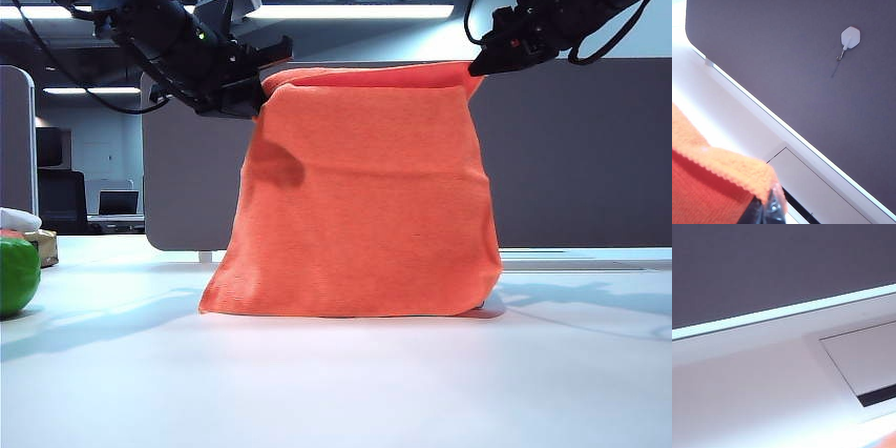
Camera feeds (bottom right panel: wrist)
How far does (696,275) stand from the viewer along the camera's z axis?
396mm

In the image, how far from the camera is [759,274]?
0.42m

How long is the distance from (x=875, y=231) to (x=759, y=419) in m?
0.21

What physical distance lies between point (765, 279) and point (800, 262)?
37mm

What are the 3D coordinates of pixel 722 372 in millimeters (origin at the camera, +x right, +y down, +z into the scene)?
(-56, 34, 417)

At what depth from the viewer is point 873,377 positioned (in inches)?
16.54

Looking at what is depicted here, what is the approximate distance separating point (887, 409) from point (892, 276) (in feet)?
0.56

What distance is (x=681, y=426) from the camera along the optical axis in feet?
1.22

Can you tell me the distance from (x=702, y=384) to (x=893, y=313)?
223 mm

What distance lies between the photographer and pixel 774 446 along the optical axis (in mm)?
359

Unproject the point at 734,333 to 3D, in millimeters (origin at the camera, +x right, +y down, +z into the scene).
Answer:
(-49, -3, 459)

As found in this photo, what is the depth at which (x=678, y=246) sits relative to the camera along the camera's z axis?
1.216 feet

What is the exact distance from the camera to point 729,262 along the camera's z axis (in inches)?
15.74

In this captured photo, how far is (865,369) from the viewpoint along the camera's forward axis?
16.85 inches

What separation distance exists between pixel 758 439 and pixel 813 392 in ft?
0.23

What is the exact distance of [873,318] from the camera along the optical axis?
0.48 meters

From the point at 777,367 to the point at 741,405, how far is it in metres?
0.06

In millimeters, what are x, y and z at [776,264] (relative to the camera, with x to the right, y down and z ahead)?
(-6, -66, 421)
